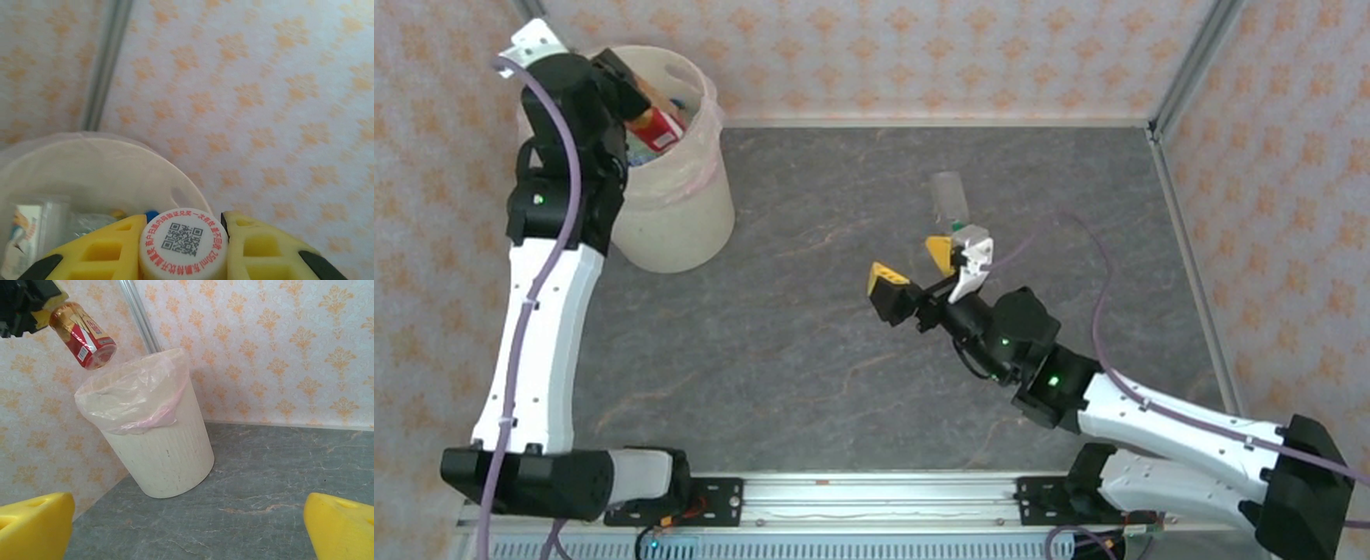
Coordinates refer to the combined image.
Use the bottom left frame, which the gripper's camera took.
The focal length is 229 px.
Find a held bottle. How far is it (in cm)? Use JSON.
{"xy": [82, 334], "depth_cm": 33.9}
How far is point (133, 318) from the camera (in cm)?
79.8
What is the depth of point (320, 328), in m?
0.501
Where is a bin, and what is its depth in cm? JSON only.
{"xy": [160, 452], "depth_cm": 48.2}
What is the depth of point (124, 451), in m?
0.495
